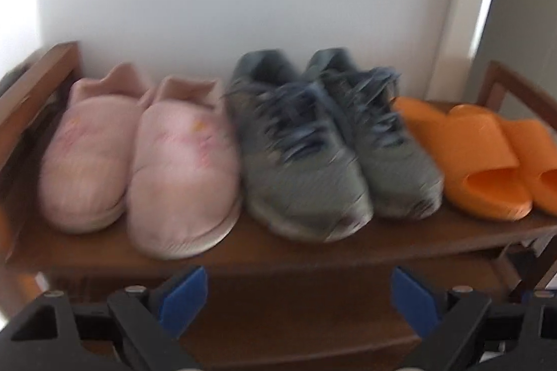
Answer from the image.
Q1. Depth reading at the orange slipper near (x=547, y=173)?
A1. 37.0 centimetres

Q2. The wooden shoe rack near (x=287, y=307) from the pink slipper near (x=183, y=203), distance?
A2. 25.1 centimetres

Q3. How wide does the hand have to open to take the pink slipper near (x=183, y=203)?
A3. 9.1 centimetres

